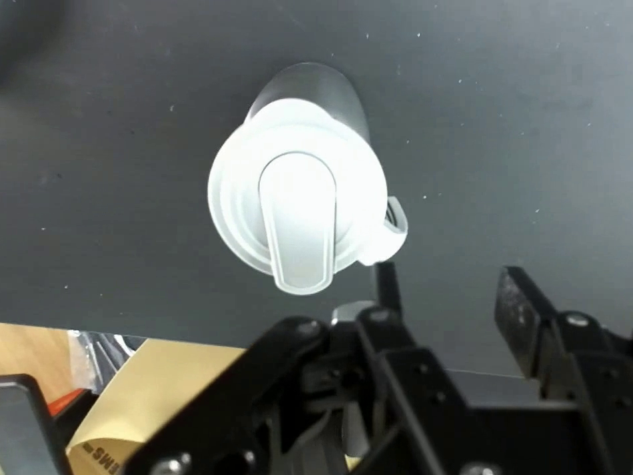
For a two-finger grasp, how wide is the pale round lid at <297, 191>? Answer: Side to side, the width of the pale round lid at <297, 191> is about 8.7 cm.
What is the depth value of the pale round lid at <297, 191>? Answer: The image puts the pale round lid at <297, 191> at a depth of 23.3 cm.
